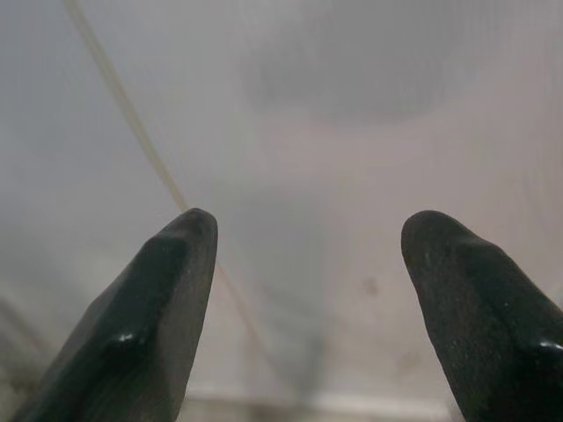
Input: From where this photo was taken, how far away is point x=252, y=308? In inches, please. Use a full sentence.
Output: Point x=252, y=308 has a depth from the camera of 12.7 inches.
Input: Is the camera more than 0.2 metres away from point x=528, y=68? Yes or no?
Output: No.
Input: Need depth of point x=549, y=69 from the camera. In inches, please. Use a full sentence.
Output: Point x=549, y=69 is at a depth of 5.7 inches.
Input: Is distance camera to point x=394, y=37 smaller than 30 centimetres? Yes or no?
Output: Yes.
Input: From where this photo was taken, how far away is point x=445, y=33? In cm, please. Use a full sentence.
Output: Seen from the camera, point x=445, y=33 lies at a depth of 14.1 centimetres.
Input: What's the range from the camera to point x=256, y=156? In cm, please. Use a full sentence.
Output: Point x=256, y=156 is at a depth of 19.7 centimetres.
